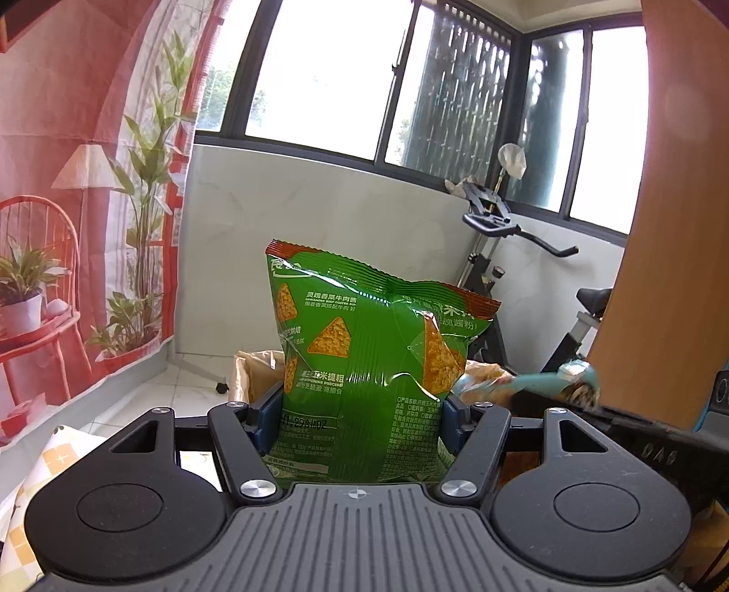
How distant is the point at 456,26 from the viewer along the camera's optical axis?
1.316 m

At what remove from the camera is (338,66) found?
50.05 inches

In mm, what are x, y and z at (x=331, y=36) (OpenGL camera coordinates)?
(-130, 1261, -1197)

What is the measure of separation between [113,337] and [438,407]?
3.355 ft

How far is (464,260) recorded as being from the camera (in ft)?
5.356

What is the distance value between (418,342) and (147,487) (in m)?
0.092

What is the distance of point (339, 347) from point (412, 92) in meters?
1.715

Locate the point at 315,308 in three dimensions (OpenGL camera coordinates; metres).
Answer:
(-0.014, 0.000, -0.112)

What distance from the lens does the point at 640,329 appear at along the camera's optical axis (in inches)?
16.59

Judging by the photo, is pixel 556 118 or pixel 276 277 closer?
pixel 276 277

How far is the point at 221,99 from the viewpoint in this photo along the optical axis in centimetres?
116.4

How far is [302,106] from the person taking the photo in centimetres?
130.1

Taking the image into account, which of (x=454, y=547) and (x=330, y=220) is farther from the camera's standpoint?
(x=330, y=220)

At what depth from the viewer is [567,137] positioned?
48.38 inches

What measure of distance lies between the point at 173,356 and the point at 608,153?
6.527 feet

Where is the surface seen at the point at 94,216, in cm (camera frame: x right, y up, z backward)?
(-66.8, 23.0, -64.0)

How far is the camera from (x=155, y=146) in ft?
2.548

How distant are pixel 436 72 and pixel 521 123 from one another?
0.546 meters

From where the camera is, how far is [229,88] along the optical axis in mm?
1157

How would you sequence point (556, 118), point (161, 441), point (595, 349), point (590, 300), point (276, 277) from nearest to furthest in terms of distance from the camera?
point (161, 441) → point (276, 277) → point (595, 349) → point (590, 300) → point (556, 118)

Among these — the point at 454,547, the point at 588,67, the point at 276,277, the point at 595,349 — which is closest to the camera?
the point at 454,547

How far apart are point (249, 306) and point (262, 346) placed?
0.199 meters

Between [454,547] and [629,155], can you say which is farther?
[629,155]
